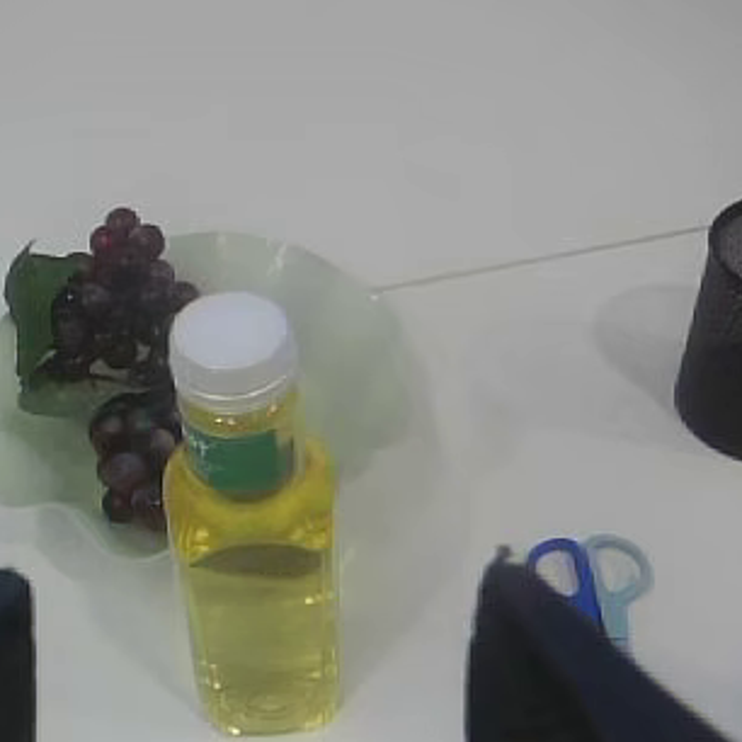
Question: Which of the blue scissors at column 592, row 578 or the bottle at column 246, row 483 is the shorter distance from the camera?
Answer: The nearer one is the bottle.

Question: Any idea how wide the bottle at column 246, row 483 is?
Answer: About 5.7 centimeters.

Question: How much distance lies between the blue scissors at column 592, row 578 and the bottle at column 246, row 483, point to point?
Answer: Best guess: 21.4 centimeters.

